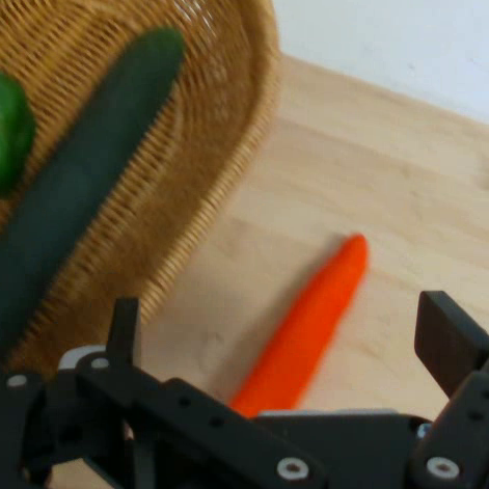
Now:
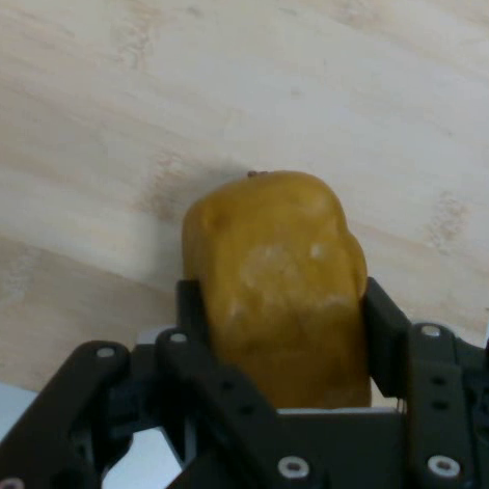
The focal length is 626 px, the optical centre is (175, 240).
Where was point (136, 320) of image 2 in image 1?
out of view
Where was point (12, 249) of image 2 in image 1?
out of view
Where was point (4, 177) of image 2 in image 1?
out of view
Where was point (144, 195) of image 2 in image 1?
out of view
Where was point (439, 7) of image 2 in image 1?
out of view
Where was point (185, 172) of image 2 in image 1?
out of view
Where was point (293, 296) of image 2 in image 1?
out of view
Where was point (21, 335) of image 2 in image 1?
out of view
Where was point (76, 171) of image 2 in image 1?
out of view
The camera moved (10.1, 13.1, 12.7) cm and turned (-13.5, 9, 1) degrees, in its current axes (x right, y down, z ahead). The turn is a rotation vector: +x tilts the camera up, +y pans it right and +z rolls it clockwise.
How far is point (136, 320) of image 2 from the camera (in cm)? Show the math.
Match in image 1: out of view, so can't triangulate
Depth ≈ 21.7 cm
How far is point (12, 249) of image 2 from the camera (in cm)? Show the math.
Match in image 1: out of view, so can't triangulate
Depth ≈ 21.1 cm
